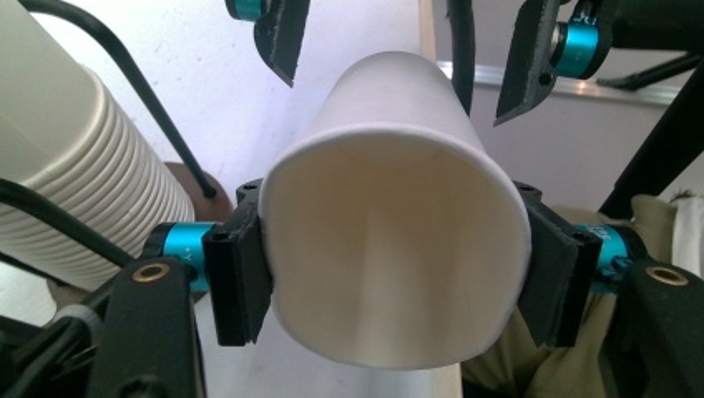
1. What distance separates the spot at pixel (x=273, y=60) from the camera (metres)?
0.119
2. between the spot at pixel (x=635, y=266) and the spot at pixel (x=631, y=65) which is further from camera
spot at pixel (x=631, y=65)
3. What distance separates the spot at pixel (x=50, y=90) from the camera (metres)?
0.119
4. depth check: the spot at pixel (x=327, y=131) beyond the spot at pixel (x=48, y=57)?
No.
5. From where this photo was taken, how far away is the spot at pixel (x=135, y=342) (metres)?
0.052
6. How far do you reckon the spot at pixel (x=635, y=266) is from the spot at pixel (x=273, y=60) (metres)?
0.111
